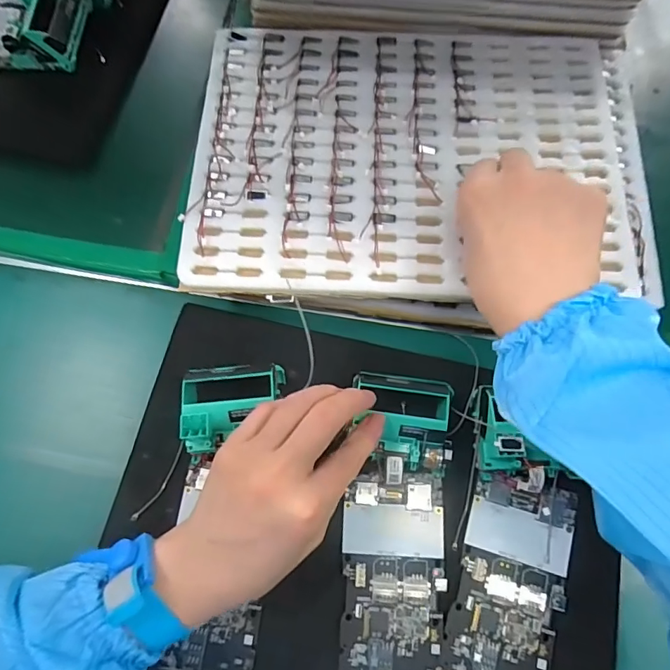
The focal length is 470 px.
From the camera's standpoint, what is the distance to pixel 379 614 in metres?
0.30

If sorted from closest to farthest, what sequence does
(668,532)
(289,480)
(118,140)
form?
(668,532)
(289,480)
(118,140)

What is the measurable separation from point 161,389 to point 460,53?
354 mm

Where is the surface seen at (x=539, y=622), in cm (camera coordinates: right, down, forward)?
(13.0, 18.4, 29.9)

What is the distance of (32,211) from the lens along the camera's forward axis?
0.39 m

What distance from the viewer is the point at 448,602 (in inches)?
11.97

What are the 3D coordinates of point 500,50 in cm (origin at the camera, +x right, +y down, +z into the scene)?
(13.2, -22.7, 39.2)

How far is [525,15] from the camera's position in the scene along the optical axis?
1.341 ft

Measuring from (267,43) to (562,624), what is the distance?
47.3 centimetres

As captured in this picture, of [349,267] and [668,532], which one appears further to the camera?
[349,267]

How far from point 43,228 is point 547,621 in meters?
0.48

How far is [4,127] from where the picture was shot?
0.37 metres

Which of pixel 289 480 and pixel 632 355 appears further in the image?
pixel 289 480

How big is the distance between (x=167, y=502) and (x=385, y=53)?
383 millimetres

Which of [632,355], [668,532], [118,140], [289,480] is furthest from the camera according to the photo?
[118,140]

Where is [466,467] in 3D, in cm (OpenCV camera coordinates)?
(9.1, 9.2, 32.8)

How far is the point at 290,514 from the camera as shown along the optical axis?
23.5cm

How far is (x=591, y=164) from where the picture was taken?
1.174ft

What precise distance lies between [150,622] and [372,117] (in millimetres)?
364

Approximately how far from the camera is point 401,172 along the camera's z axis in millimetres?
353

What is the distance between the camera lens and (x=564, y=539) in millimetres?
315

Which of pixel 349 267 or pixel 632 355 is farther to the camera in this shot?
pixel 349 267

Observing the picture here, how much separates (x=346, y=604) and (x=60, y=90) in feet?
1.47
